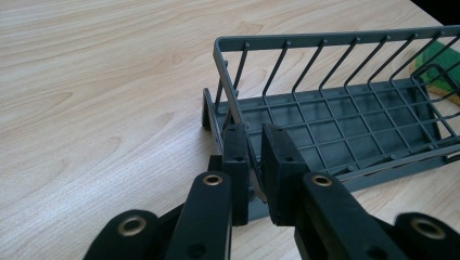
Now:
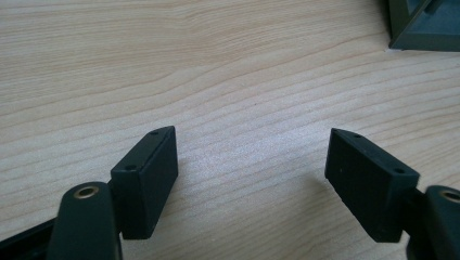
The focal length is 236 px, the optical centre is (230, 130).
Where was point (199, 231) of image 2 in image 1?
out of view
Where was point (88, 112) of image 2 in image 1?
out of view
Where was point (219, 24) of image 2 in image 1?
[57, 247]
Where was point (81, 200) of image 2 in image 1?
on the gripper
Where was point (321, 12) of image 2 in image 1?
[166, 193]
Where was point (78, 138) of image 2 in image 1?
out of view
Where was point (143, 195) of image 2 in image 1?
on the gripper
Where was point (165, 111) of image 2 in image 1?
out of view
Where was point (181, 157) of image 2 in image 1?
out of view
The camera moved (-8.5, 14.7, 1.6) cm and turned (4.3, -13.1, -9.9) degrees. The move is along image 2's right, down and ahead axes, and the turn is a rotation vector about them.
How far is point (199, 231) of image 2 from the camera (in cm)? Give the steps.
In image 1: out of view, so can't triangulate
Depth by eye ≈ 9.7 cm
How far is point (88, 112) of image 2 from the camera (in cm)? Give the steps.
In image 1: out of view, so can't triangulate
Depth by eye ≈ 12.2 cm
